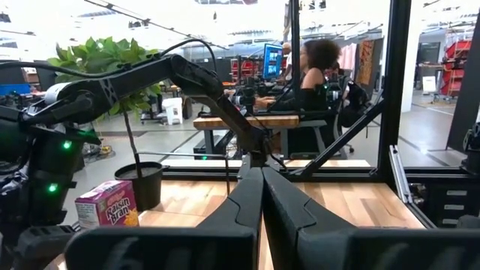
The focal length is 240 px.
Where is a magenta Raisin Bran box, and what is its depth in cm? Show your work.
Location: (106, 205)
Opposite edges: (76, 205), (135, 202)
Size in the image = √((135 - 76)² + (205 - 202)²) = 59 px
Physical size ≈ 8.4 cm
Depth = focal length · physical size / size in the image = 240 · 8.4 / 59 = 34.2 cm
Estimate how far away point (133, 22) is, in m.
5.031
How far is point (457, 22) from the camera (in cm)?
452.0
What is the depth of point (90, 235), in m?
0.035
